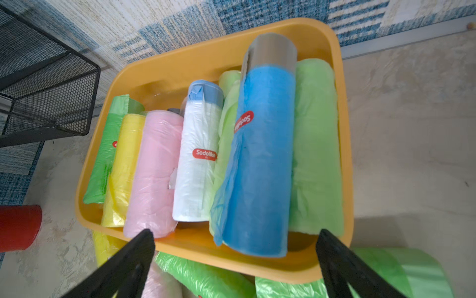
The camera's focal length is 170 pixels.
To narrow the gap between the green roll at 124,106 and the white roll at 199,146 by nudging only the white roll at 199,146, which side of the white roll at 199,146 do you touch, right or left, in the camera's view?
right
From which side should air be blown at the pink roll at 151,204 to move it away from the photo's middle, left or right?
right
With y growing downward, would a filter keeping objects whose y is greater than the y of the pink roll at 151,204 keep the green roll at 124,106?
no
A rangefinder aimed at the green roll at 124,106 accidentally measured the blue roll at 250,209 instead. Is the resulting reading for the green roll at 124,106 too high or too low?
too low
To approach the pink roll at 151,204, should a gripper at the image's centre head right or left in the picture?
left
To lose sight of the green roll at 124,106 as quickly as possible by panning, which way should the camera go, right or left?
right
